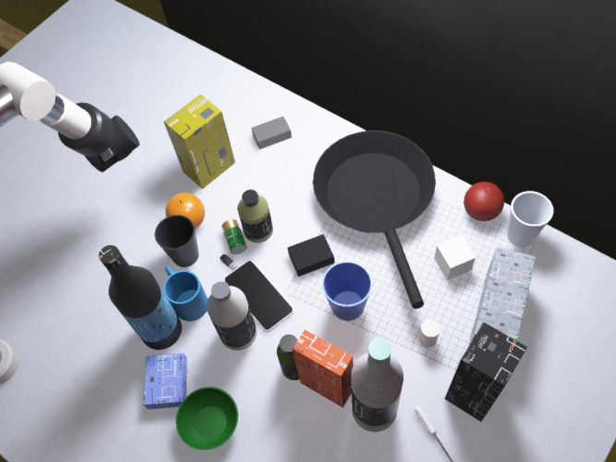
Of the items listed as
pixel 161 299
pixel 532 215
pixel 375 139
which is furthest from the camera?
pixel 375 139

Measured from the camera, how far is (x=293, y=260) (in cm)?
125.7

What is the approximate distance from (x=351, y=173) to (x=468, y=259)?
1.018 feet

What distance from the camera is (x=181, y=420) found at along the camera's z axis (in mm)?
1126

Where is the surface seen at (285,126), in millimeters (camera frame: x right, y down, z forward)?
(-47, -221, 1417)

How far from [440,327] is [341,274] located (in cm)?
20.3

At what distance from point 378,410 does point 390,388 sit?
2.72 inches

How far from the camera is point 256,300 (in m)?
1.243

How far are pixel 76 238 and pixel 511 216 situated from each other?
0.841 metres

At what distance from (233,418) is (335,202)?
466 millimetres

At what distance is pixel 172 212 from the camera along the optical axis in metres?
1.284

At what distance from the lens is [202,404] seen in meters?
1.152

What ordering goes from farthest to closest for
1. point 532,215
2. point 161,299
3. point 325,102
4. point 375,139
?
point 325,102 → point 375,139 → point 532,215 → point 161,299

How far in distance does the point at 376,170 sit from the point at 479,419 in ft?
1.741

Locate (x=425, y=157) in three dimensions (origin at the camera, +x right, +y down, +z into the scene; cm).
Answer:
(23.3, -14.6, 133.6)

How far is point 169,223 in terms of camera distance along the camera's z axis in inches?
49.51

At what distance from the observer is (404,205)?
1.329m

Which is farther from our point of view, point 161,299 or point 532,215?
point 532,215

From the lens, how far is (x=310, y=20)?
1.621 m

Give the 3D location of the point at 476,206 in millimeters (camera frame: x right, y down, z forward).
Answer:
(316, -46, 1256)

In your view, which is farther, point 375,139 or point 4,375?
point 375,139

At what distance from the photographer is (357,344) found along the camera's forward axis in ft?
3.926
